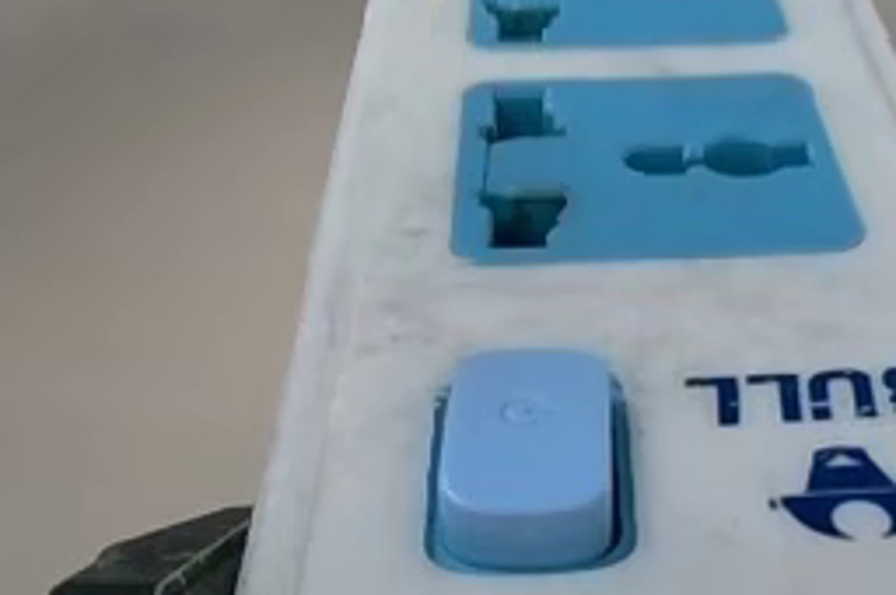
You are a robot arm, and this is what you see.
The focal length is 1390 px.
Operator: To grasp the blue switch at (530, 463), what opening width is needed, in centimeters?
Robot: Roughly 1.1 cm
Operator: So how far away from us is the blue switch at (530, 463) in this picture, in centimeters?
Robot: Roughly 8.1 cm
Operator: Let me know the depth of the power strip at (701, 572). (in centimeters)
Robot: Roughly 7.9 cm
